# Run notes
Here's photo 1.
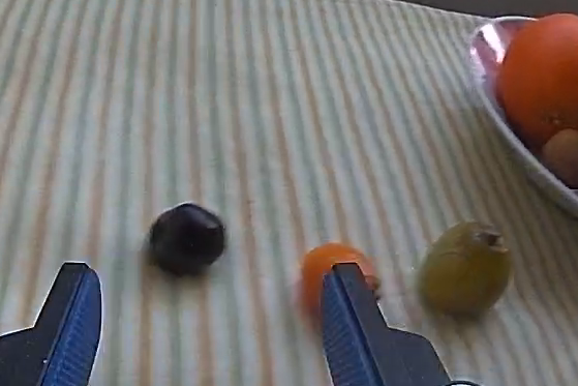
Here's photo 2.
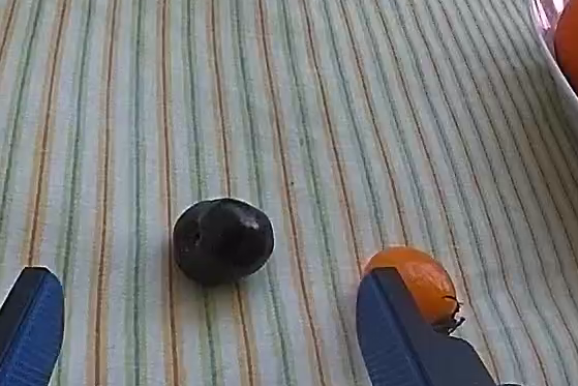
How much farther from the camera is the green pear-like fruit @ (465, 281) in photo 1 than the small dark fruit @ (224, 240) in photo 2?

47 millimeters

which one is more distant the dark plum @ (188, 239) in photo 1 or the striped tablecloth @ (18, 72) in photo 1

The striped tablecloth

